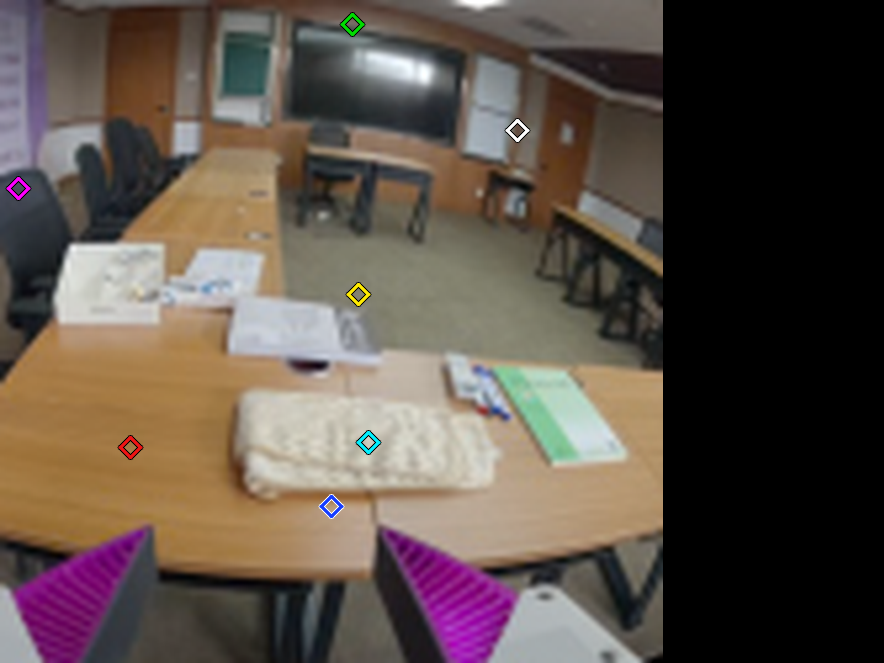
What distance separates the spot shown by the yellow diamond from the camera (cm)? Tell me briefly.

323.1 cm from the camera.

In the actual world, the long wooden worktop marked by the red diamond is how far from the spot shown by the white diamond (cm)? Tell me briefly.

Close to 696.9 cm.

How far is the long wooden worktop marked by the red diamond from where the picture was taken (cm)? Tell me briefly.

The depth is 57.4 cm.

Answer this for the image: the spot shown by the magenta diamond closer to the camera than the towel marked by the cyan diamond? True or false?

false

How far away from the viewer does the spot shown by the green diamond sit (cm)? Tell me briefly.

Its depth is about 501.7 cm.

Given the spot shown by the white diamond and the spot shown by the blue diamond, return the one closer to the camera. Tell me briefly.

The spot shown by the blue diamond is closer to the camera.

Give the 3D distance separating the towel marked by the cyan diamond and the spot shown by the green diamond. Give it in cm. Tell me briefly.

About 602.3 cm.

